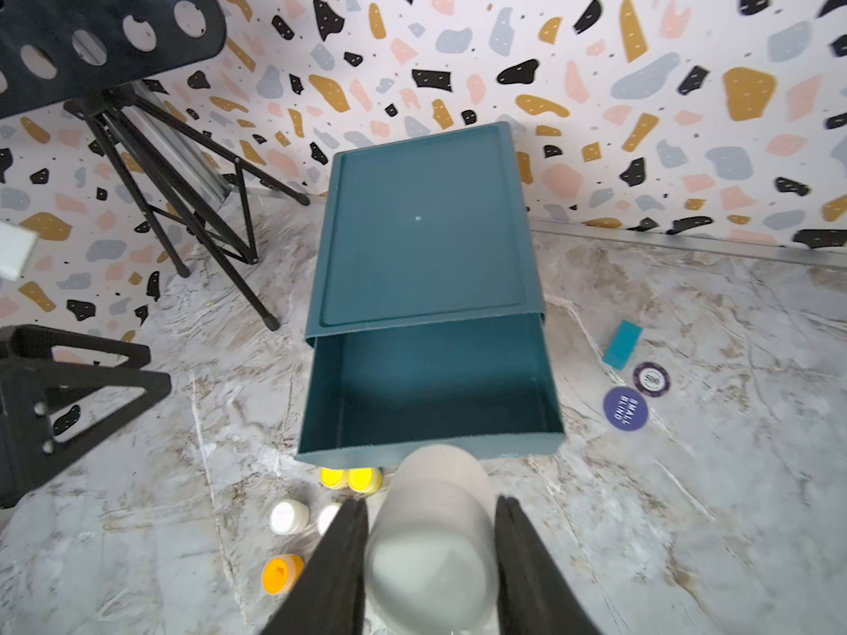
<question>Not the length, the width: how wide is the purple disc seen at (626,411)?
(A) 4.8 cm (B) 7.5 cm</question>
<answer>(A) 4.8 cm</answer>
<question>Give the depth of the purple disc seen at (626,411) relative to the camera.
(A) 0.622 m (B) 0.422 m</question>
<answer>(B) 0.422 m</answer>
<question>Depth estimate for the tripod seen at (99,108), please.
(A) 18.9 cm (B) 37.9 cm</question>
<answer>(B) 37.9 cm</answer>
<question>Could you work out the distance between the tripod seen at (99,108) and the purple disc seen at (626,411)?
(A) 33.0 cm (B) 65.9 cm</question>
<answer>(B) 65.9 cm</answer>
